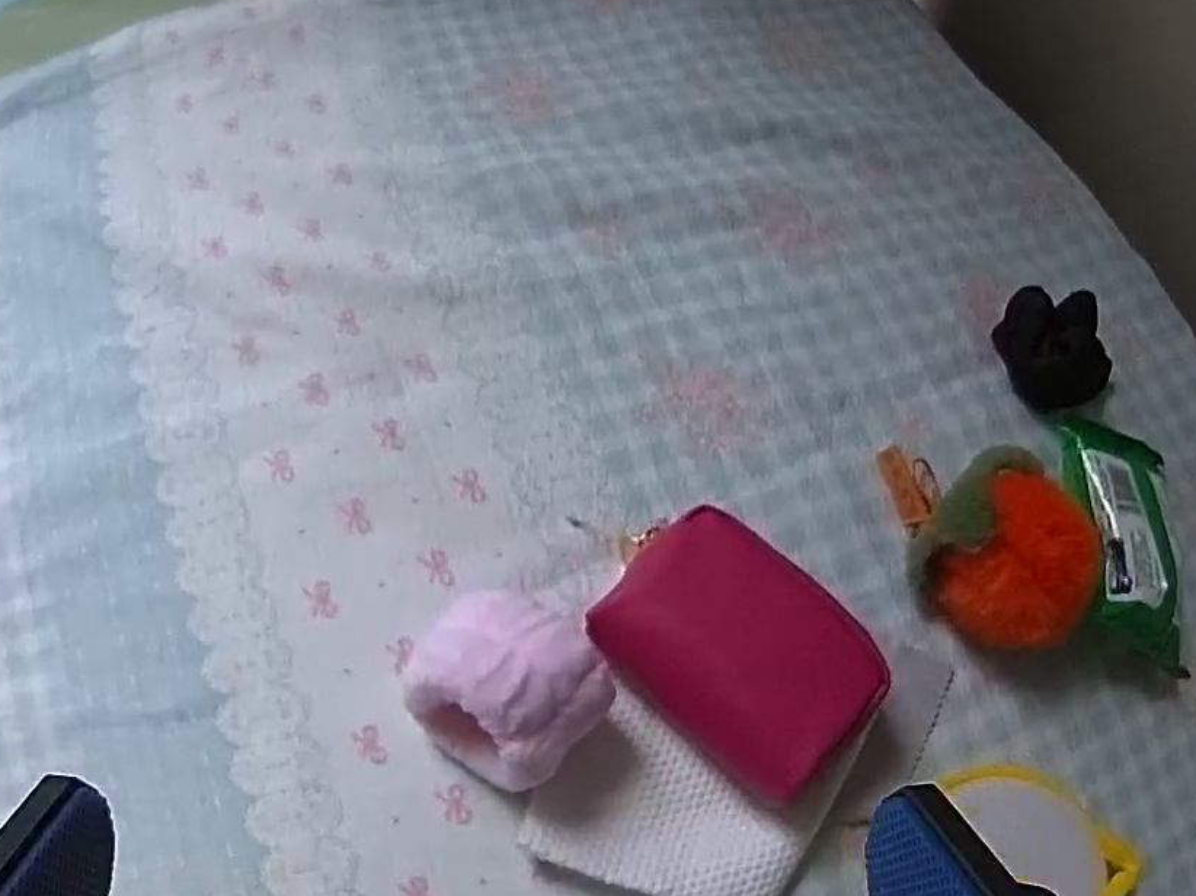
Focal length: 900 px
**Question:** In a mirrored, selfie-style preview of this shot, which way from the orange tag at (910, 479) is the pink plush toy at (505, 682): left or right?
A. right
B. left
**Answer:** A

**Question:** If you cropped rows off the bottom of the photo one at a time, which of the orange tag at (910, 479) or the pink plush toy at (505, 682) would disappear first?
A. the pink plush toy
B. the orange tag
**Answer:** A

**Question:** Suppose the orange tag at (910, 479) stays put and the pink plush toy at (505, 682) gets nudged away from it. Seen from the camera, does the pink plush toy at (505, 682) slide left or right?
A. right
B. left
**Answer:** B

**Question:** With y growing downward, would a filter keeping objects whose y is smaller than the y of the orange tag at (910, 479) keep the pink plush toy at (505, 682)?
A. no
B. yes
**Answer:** A

